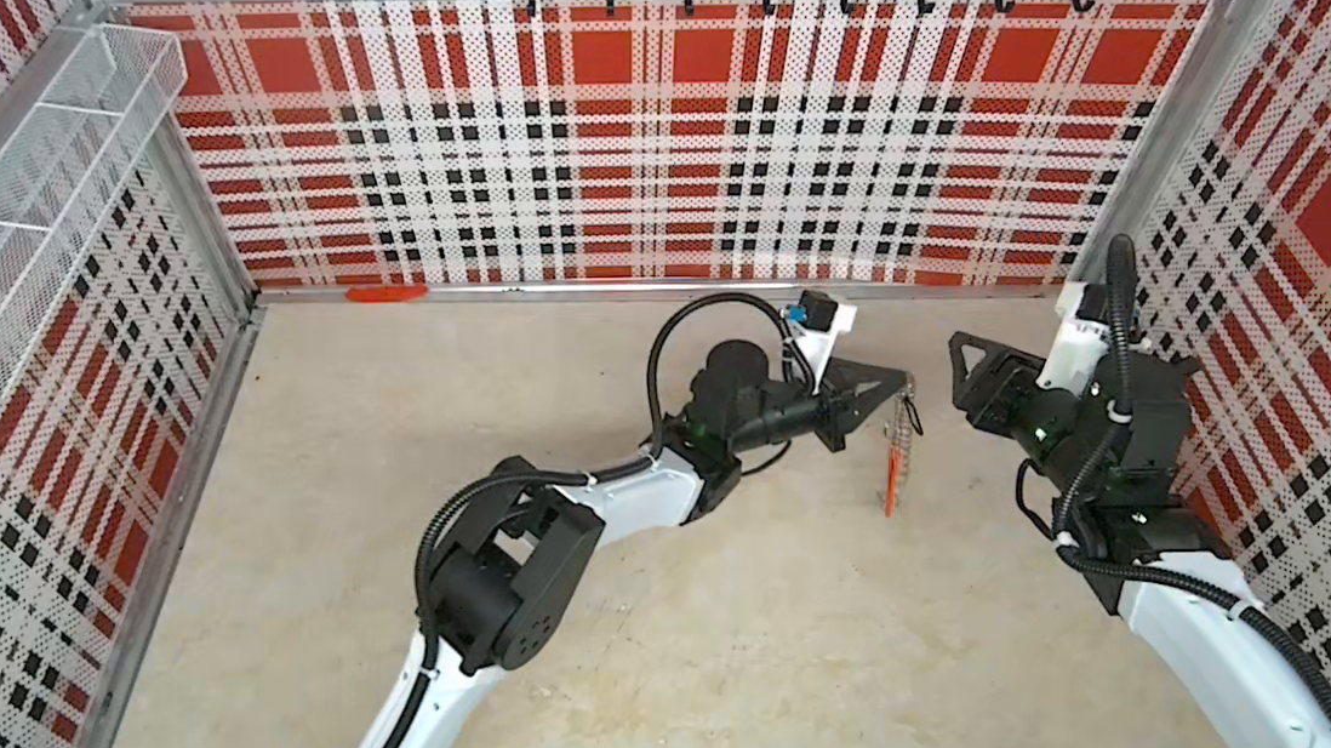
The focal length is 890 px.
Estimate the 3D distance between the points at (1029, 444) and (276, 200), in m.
0.956
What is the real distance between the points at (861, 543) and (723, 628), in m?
0.189
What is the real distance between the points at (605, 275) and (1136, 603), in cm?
86.7
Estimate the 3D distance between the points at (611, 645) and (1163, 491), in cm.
52.8
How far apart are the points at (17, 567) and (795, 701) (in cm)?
75.1
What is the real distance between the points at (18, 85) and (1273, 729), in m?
1.078
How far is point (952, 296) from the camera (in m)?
1.273
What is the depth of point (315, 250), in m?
1.240
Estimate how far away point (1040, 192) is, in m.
1.170
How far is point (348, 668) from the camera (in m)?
0.902
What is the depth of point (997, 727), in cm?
86.3
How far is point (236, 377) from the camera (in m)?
1.176
